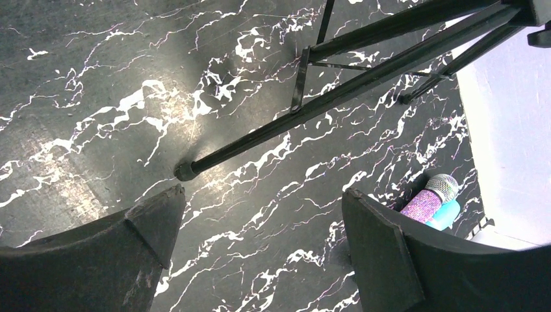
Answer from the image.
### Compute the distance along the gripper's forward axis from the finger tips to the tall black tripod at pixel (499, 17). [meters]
0.073 m from the fingertips.

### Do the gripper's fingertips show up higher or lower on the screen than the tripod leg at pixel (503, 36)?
In the photo, the gripper's fingertips appear lower than the tripod leg at pixel (503, 36).

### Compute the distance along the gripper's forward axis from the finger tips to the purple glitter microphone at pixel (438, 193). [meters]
0.179 m from the fingertips.

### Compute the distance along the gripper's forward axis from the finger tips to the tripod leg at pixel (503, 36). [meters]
0.127 m from the fingertips.

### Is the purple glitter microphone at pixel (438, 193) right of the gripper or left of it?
Looks like right.

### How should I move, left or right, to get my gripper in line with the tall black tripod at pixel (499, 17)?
Should be right.

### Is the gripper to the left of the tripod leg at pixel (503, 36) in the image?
yes

